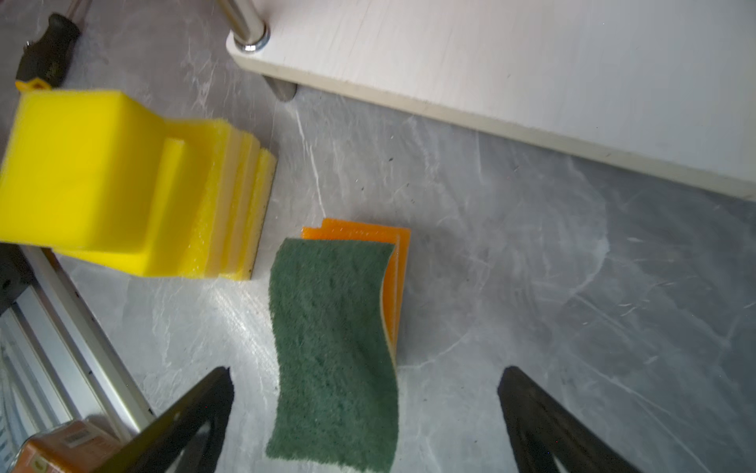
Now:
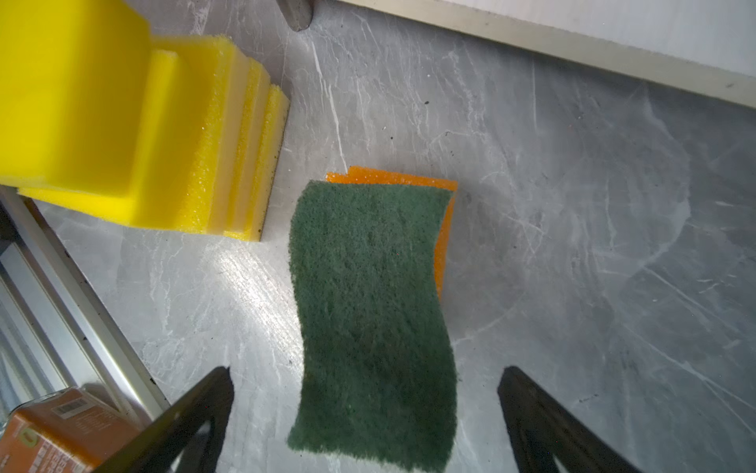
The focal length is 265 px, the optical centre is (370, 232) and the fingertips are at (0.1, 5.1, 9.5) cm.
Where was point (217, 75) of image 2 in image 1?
[215, 150]
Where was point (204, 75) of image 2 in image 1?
[205, 151]
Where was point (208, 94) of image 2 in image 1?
[207, 165]
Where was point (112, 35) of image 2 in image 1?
[136, 135]
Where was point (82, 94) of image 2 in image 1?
[114, 181]
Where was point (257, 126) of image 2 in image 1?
[248, 184]
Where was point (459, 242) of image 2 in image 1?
[420, 277]
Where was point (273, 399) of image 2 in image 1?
[260, 423]
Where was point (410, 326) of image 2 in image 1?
[361, 353]
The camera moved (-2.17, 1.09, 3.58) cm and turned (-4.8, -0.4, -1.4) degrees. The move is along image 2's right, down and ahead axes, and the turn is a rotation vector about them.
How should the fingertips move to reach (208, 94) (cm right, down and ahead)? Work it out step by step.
Same point in image 1: (207, 165)
Lens distortion: small, but non-square pixels can throw off triangulation
Depth ≈ 15.9 cm
Right of the camera ≈ -9.7 cm
Down from the camera ≈ -7.7 cm
From the fingertips = (right, down, depth) - fingertips = (-9.7, -7.7, 15.9) - (0.1, 5.1, 9.5) = (-9.8, -12.8, 6.4) cm
Between the fingers? no
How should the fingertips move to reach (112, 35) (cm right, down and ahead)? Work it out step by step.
Same point in image 1: (136, 135)
Lens distortion: small
Without the rotation = (136, 135) rotated by (4.8, 0.4, 1.4) degrees = (134, 104)
Shift in y = 104 - 35 = 69 px
Pixels from centre = 104 - 232 = -128 px
Depth = (focal length * move down - pixels from centre * move ahead) / shift = (265 * 1.09 - (-128) * 3.58) / 69 = (288.85 - (-458.24)) / 69 = 747.09 / 69 = 10.8 cm
Right of the camera ≈ -10.6 cm
Down from the camera ≈ -7.5 cm
From the fingertips = (right, down, depth) - fingertips = (-10.6, -7.5, 10.8) - (0.1, 5.1, 9.5) = (-10.7, -12.6, 1.3) cm
Between the fingers? no
